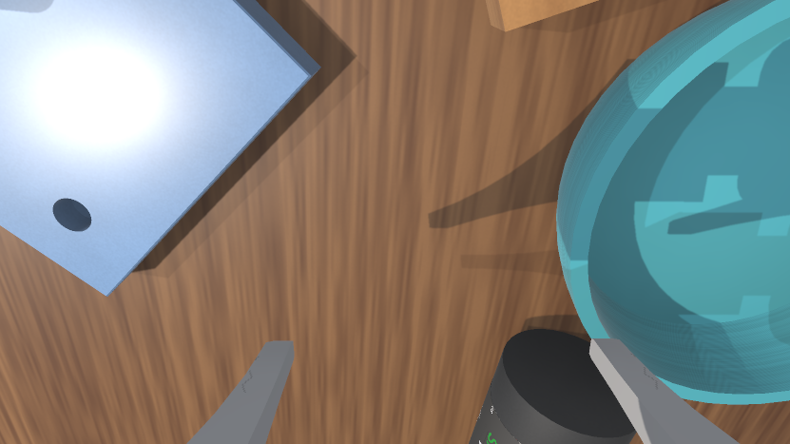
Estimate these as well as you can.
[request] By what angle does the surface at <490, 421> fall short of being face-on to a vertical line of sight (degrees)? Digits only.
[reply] 80
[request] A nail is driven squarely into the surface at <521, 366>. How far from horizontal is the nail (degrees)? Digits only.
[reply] 0
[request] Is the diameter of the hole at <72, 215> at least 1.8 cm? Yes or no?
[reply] no
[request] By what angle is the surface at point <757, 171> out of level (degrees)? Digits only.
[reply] 0
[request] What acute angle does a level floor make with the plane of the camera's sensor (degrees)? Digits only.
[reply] 27
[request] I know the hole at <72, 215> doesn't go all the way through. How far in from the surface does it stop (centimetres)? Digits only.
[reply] 0.9
